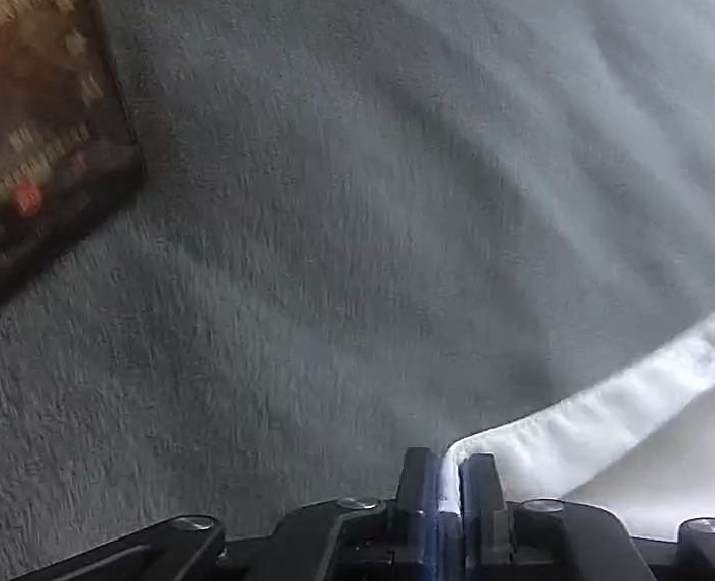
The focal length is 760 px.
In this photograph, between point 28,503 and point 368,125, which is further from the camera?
point 368,125

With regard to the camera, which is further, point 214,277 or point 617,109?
point 617,109

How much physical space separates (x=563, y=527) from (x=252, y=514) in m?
0.094

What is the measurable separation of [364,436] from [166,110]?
0.107m

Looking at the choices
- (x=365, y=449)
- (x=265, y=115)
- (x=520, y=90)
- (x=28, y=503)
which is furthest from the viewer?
(x=520, y=90)

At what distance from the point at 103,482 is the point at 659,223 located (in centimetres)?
21.1

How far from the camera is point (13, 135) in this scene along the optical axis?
0.152 m

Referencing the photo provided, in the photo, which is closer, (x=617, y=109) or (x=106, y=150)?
(x=106, y=150)

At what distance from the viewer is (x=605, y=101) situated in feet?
0.943

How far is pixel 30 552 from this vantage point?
0.150 m

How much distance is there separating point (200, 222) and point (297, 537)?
0.121 metres

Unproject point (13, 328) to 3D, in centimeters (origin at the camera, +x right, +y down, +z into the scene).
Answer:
(-8.3, 0.9, 16.8)

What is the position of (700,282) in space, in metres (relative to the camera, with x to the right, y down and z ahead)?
(0.126, -0.003, 0.261)

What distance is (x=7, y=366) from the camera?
164mm

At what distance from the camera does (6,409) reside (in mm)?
161

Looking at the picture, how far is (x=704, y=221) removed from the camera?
0.911 ft

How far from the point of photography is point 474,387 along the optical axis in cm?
20.8

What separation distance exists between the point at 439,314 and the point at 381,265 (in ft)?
0.070

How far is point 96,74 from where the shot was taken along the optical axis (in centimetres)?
16.3

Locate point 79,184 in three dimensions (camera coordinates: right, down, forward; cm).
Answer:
(-6.8, -2.5, 17.4)

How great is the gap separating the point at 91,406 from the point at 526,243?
14.1 centimetres

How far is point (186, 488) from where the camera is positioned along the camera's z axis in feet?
0.557

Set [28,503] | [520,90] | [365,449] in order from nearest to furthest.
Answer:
[28,503] → [365,449] → [520,90]
